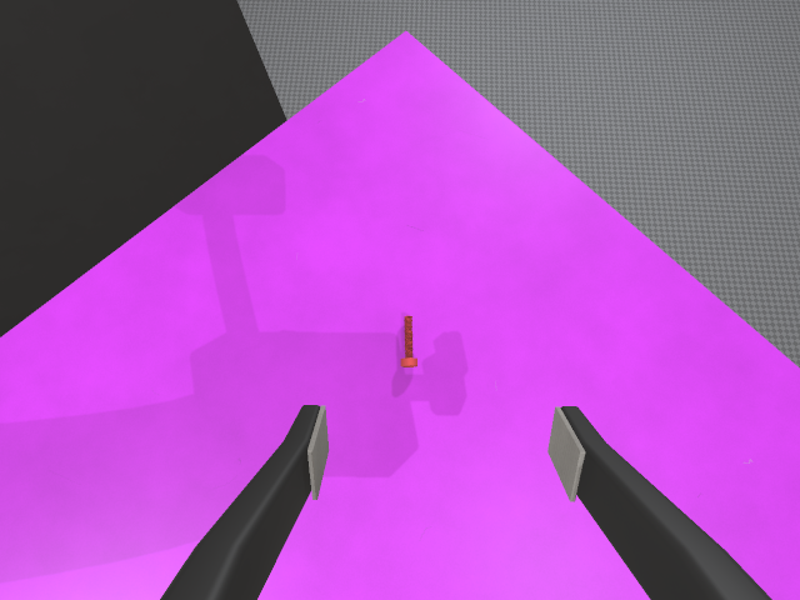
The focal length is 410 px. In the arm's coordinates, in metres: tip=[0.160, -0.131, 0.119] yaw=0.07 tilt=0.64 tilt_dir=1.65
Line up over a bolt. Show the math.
Bolt: at (409, 344)
Spot straight below the gripper: (427, 421)
Gap right in the picture: about -0.010 m
Gap up in the picture: about 0.042 m
Picture right, in the arm's axes = (cos(yaw), sin(yaw)) = (cos(0.07), sin(0.07)) = (0.998, 0.070)
Picture up, in the arm's axes = (-sin(yaw), cos(yaw)) = (-0.070, 0.998)
Move = gap right * picture right + gap up * picture up = -0.010 * (0.998, 0.070) + 0.042 * (-0.070, 0.998) = (-0.013, 0.041) m
Goal = tip + move = (0.160, -0.131) + (-0.013, 0.041) = (0.147, -0.090) m
Distance to move = sqrt((-0.013)^2 + 0.041^2) = 0.043 m
Lined up before moving (within 0.02 m)? 0.043 >= 0.02, so no
